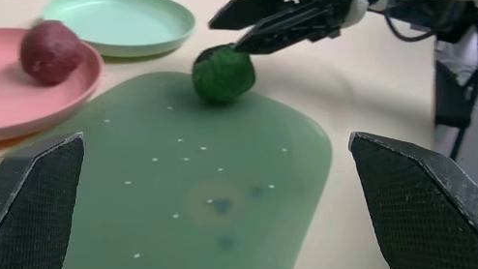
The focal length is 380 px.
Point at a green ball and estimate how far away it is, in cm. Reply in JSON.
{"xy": [223, 72], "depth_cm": 32.8}
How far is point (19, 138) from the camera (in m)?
0.294
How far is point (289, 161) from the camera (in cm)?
30.1
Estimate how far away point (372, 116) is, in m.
0.373
